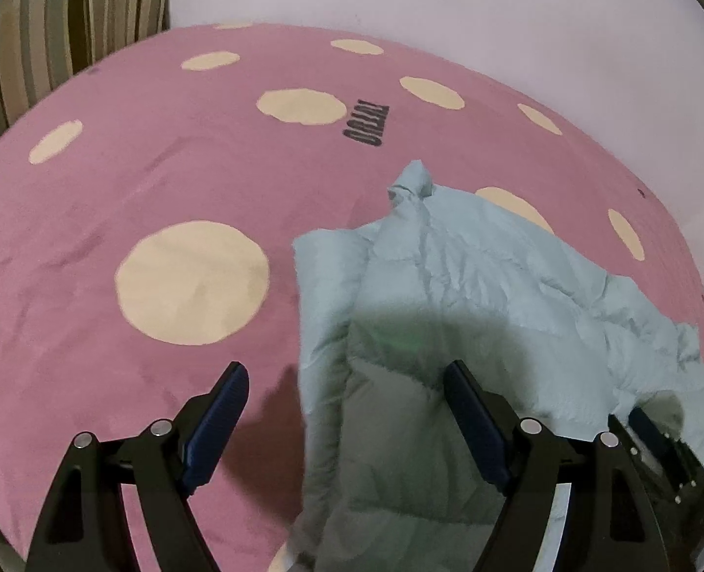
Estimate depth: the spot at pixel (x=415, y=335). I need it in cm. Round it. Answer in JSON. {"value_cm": 12}
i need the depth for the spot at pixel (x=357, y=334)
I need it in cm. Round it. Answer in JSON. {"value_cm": 12}
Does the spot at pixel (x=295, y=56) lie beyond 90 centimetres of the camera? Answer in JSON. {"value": false}
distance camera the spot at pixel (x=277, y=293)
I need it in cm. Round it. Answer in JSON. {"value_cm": 18}
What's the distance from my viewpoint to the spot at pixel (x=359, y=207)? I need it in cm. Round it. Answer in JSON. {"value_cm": 23}
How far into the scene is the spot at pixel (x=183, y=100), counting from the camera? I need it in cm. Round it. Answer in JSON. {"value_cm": 29}
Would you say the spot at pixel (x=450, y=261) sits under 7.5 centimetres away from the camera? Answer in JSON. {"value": false}
